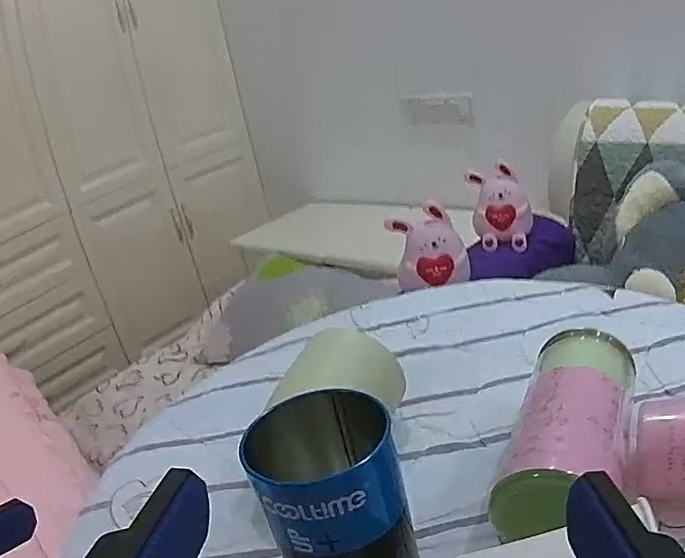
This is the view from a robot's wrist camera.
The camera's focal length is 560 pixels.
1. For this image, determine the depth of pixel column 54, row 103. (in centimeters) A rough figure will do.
Looks like 168 cm.
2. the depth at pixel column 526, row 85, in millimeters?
Somewhere near 1287 mm.
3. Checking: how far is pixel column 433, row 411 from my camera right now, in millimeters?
It's about 398 mm away.
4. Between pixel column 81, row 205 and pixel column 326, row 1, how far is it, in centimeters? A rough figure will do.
roughly 107 cm
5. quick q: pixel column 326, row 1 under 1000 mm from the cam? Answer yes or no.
No.
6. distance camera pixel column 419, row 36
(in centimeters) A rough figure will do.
Estimated at 146 cm.
